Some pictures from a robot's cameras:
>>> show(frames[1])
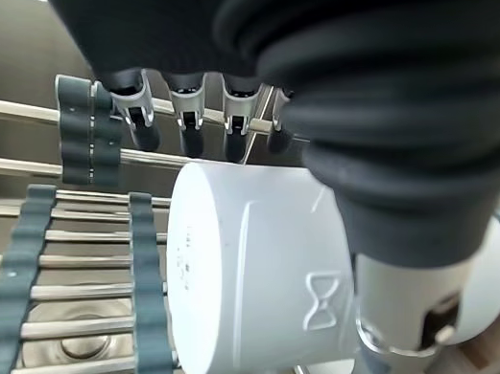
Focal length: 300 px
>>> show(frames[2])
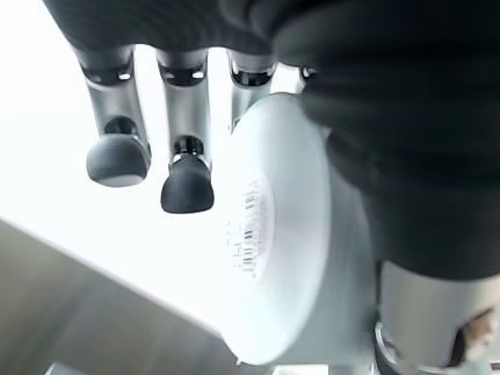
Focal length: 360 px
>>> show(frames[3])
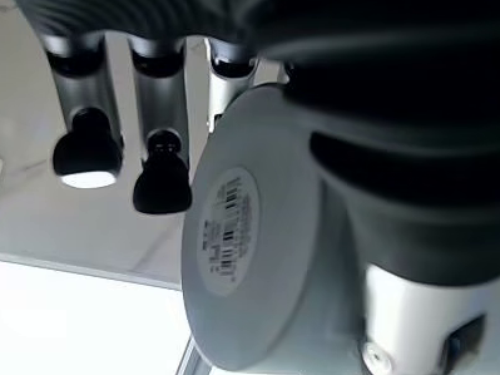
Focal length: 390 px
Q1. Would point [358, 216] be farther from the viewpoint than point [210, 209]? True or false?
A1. False

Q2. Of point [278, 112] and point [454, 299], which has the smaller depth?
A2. point [454, 299]

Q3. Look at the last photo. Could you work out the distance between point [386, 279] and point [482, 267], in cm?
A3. 1.5

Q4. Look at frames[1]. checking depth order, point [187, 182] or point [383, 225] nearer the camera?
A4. point [383, 225]

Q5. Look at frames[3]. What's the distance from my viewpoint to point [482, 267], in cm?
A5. 6.5

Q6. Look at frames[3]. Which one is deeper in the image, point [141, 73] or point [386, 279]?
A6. point [141, 73]

